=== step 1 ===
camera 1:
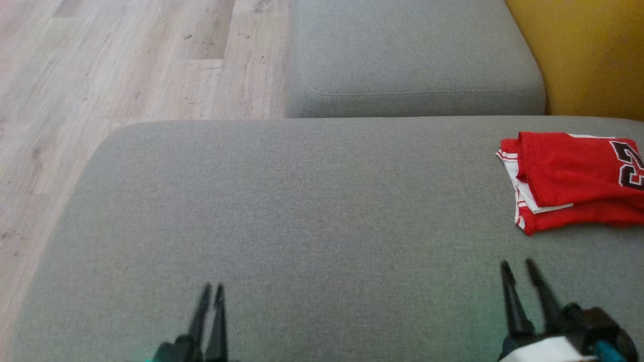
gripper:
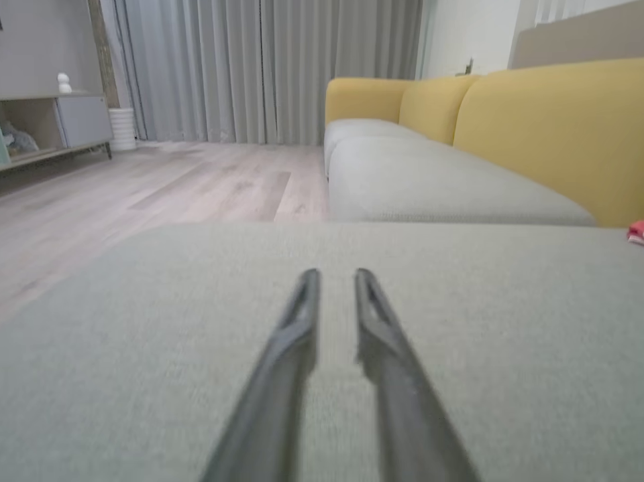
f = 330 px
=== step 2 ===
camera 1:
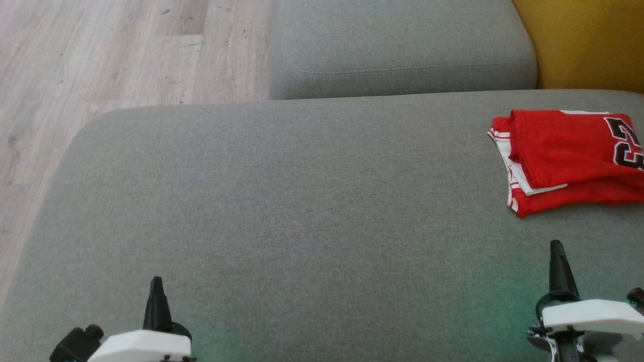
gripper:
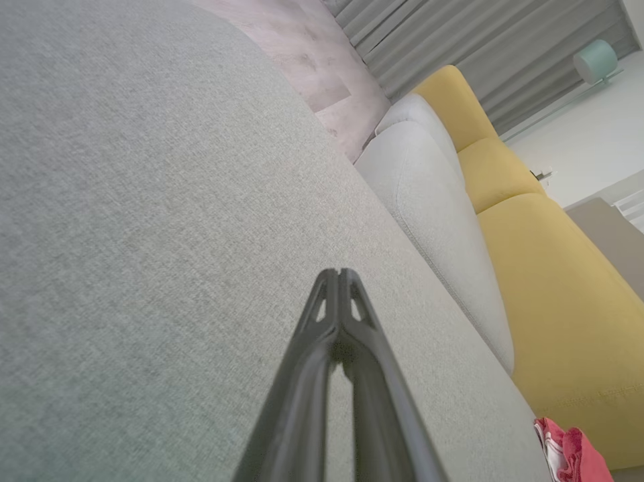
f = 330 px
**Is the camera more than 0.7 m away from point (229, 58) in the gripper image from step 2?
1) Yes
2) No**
2

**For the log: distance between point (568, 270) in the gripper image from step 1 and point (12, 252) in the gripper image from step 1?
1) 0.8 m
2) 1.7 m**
2

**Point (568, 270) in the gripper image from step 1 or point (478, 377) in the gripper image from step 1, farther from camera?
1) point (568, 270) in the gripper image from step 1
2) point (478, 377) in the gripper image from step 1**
1

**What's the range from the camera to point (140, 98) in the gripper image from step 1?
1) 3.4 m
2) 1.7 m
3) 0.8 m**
1

